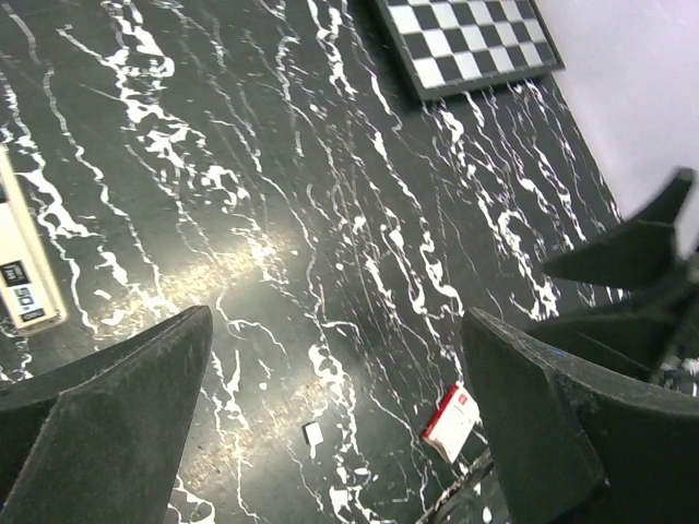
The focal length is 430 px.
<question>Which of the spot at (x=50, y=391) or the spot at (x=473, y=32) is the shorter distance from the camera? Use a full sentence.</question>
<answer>Measured from the camera, the closer of the spot at (x=50, y=391) and the spot at (x=473, y=32) is the spot at (x=50, y=391).</answer>
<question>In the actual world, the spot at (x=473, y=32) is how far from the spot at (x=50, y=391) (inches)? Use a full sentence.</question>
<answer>The direct distance between the spot at (x=473, y=32) and the spot at (x=50, y=391) works out to 25.3 inches.</answer>
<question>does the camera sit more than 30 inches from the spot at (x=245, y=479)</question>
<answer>no</answer>
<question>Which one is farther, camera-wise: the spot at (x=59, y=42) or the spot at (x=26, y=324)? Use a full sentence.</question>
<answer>Between the spot at (x=59, y=42) and the spot at (x=26, y=324), the one lying at greater depth is the spot at (x=59, y=42).</answer>
